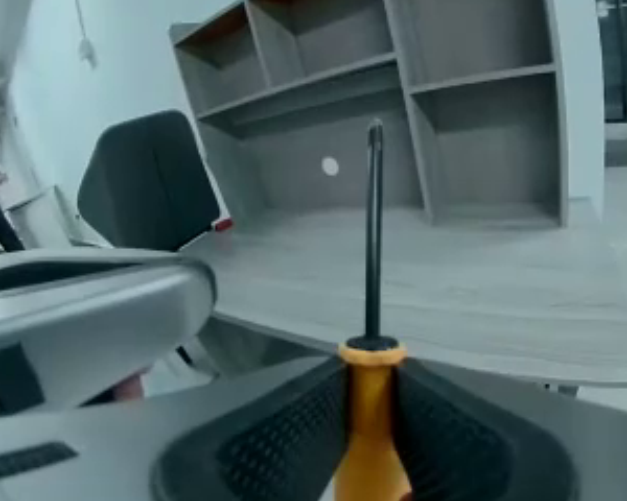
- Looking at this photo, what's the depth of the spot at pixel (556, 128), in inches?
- 15.8in.
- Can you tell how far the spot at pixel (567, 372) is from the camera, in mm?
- 249mm.
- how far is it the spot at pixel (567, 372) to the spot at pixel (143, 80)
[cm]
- 155.8cm.
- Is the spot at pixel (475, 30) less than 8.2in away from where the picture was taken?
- No.
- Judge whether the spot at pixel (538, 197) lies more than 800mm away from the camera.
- No.
